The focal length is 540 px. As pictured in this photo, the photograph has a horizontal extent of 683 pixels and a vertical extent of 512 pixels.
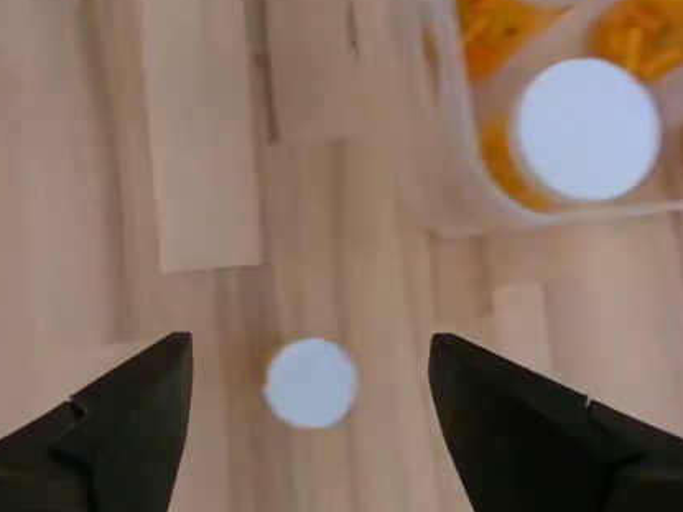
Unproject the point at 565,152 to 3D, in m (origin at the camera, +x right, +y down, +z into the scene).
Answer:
(0.067, -0.032, 0.175)

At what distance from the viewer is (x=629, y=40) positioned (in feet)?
0.80

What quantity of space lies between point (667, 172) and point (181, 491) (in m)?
0.25

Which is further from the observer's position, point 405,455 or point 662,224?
point 662,224

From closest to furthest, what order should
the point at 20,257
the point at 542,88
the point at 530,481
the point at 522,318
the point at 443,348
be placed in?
the point at 530,481
the point at 443,348
the point at 542,88
the point at 20,257
the point at 522,318

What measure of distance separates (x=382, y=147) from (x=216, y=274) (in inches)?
3.55

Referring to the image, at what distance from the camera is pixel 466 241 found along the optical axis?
0.792 ft

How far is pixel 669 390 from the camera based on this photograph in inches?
9.89

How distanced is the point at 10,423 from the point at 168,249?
0.09 metres

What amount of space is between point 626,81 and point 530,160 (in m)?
0.04

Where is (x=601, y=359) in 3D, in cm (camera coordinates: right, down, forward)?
(11.0, 4.5, 24.7)

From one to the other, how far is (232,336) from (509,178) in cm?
11.9

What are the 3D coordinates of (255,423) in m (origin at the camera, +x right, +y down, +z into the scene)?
(-0.035, 0.068, 0.216)

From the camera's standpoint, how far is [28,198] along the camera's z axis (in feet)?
0.68

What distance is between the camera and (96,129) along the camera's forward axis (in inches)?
8.50

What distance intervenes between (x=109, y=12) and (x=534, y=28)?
17.1 cm

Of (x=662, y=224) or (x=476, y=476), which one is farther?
(x=662, y=224)

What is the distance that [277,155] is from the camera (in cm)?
23.0

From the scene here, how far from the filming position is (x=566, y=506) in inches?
2.80

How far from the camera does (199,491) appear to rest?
208 mm

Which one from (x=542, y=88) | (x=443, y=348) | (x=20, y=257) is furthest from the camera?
(x=20, y=257)

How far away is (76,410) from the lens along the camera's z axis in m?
0.07
